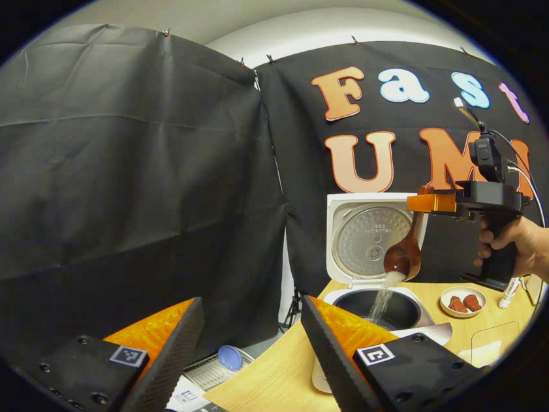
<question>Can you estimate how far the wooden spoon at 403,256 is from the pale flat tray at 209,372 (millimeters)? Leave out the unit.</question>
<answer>1276</answer>
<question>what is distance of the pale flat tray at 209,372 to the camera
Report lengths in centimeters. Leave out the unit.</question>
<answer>80.8</answer>
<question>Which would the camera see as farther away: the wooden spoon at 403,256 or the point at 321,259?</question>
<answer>point at 321,259</answer>
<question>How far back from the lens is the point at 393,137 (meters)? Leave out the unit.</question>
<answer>0.772</answer>
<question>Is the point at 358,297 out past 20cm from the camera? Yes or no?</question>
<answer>yes</answer>
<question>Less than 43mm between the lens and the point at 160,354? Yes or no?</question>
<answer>no</answer>
